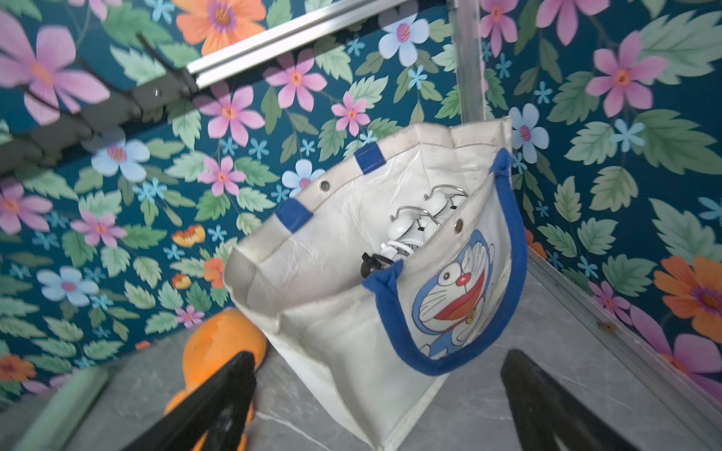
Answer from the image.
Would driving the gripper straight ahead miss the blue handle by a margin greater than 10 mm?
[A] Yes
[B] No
A
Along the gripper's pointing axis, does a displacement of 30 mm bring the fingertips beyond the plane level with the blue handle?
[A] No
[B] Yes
A
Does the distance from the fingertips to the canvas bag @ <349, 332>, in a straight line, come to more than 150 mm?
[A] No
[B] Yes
A
